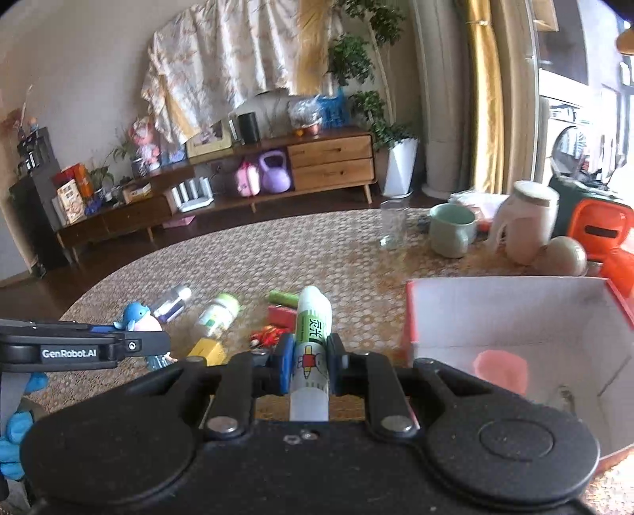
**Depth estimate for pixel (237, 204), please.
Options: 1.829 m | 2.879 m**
1.829 m

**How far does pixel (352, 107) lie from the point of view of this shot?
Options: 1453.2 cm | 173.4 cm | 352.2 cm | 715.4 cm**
173.4 cm

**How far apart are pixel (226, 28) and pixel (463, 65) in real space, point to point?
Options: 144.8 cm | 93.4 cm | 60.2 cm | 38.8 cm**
144.8 cm

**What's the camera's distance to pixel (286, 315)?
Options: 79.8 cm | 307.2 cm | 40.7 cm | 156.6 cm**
40.7 cm

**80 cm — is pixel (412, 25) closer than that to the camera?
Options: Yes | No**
No

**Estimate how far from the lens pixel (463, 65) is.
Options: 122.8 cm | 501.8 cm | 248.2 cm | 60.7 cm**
122.8 cm

